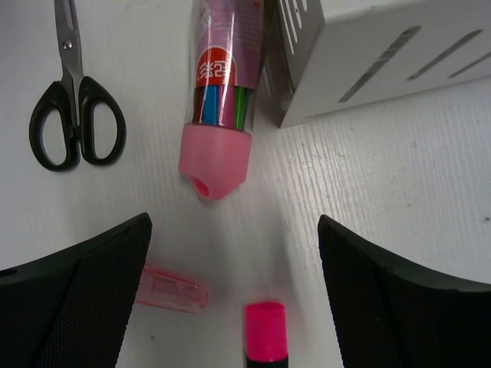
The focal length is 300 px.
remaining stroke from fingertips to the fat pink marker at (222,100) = 61 mm.
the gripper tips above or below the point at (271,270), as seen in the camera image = Above.
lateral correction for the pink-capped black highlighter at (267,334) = Right.
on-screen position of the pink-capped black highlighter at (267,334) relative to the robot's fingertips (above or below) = Below.
